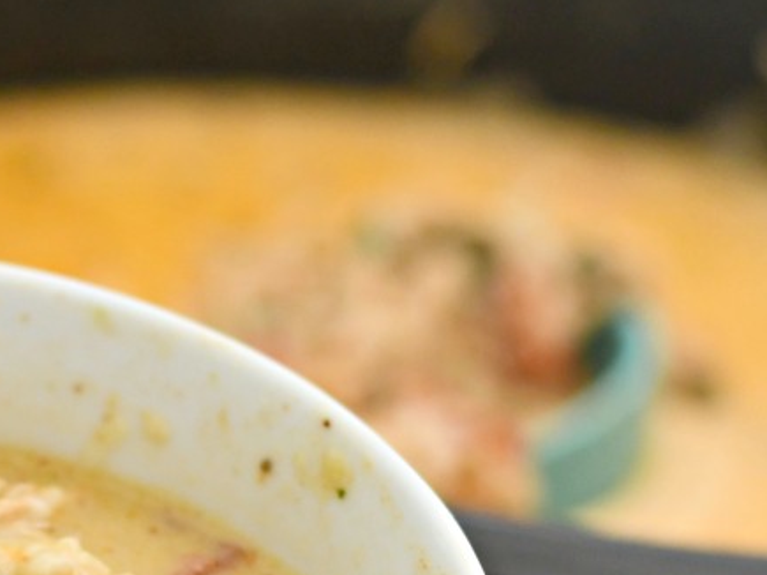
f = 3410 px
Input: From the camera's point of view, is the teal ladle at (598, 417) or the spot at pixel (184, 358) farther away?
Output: teal ladle at (598, 417)
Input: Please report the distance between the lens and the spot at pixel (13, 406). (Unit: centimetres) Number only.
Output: 39.9
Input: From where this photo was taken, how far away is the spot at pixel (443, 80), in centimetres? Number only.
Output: 91.2
